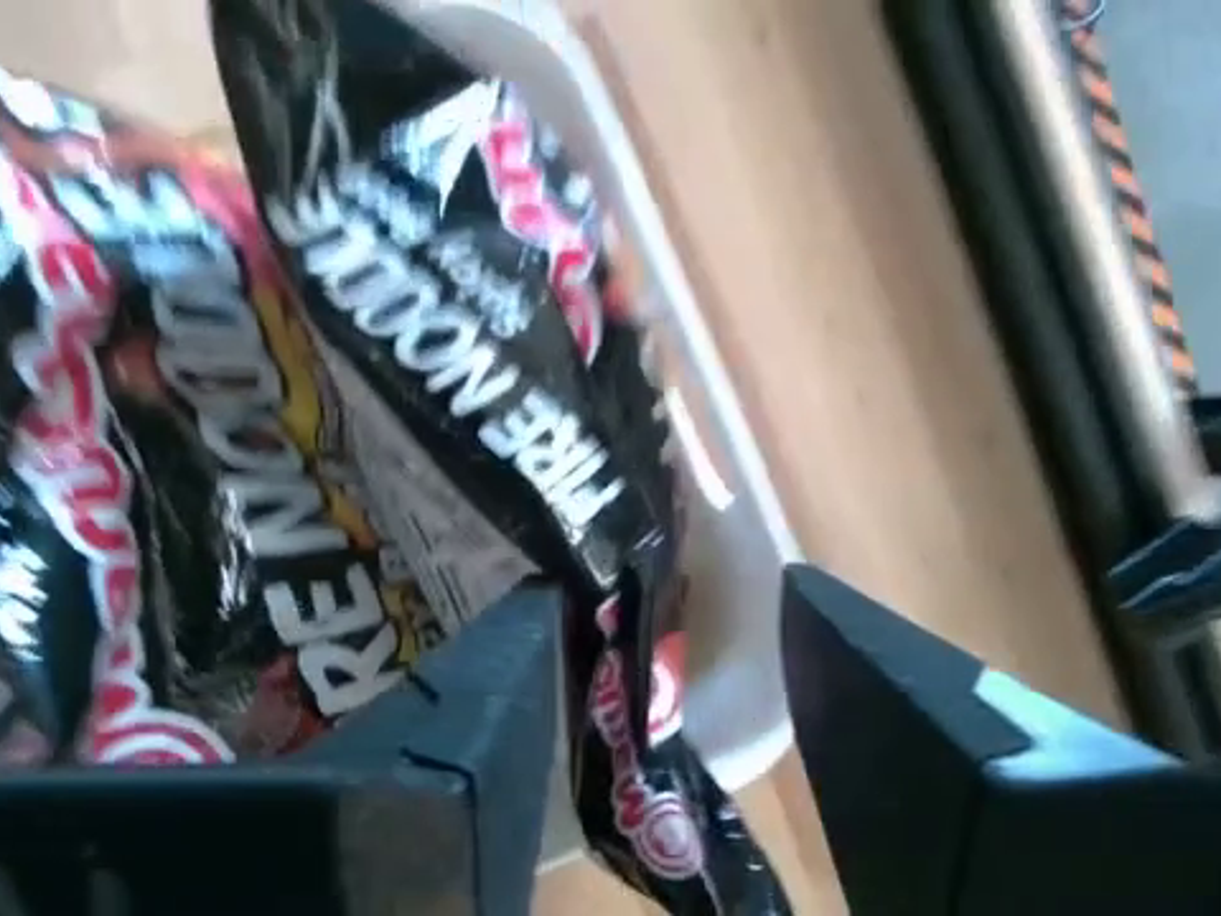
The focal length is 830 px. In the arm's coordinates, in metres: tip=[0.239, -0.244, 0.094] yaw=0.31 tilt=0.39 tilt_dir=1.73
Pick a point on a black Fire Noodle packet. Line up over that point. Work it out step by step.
Black Fire Noodle packet: at (426, 202)
Where the gripper would land: (676, 597)
Offset right in the picture ≈ -0.033 m
Offset up in the picture ≈ 0.051 m
Picture right, in the arm's axes = (cos(yaw), sin(yaw)) = (cos(0.31), sin(0.31)) = (0.952, 0.305)
Picture up, in the arm's axes = (-sin(yaw), cos(yaw)) = (-0.305, 0.952)
Move = offset right × picture right + offset up × picture up = -0.033 × (0.952, 0.305) + 0.051 × (-0.305, 0.952) = (-0.047, 0.038) m
Goal = tip + move = (0.239, -0.244) + (-0.047, 0.038) = (0.192, -0.206) m
Distance to move = √((-0.047)² + 0.038²) = 0.060 m
Lined up already (within 0.02 m)? 0.060 ≥ 0.02, so no
